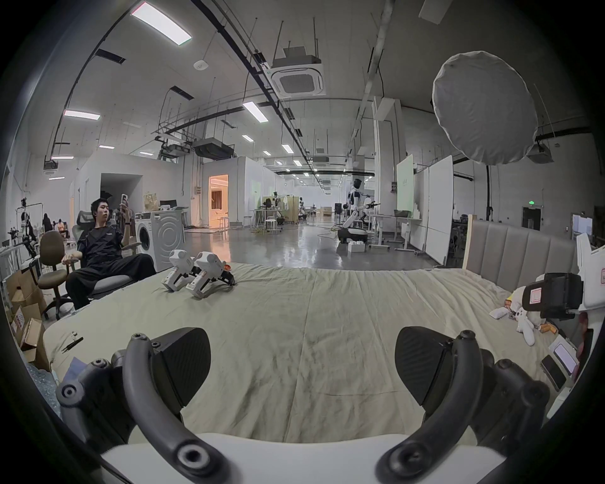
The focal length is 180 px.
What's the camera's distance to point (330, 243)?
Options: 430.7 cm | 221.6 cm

430.7 cm

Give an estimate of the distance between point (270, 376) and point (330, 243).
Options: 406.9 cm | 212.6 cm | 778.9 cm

406.9 cm

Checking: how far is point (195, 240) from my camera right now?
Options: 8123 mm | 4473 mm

4473 mm

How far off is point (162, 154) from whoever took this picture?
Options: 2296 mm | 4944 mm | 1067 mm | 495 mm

4944 mm

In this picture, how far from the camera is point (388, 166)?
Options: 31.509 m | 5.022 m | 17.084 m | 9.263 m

5.022 m

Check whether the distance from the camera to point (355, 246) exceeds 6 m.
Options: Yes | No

No

